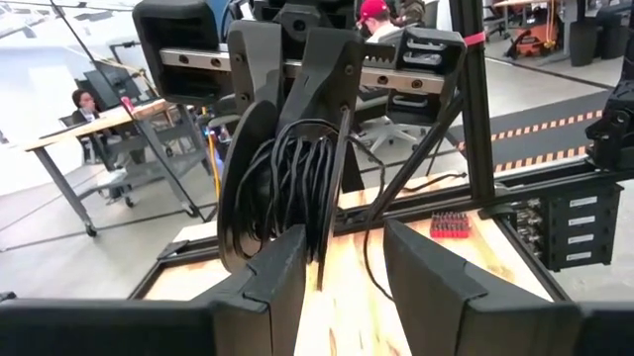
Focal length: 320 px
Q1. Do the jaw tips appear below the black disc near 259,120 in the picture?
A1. yes

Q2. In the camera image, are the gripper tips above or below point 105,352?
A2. above

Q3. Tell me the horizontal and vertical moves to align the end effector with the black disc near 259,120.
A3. 3.4 centimetres to the left and 3.5 centimetres up

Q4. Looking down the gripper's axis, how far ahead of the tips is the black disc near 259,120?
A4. 2.9 centimetres

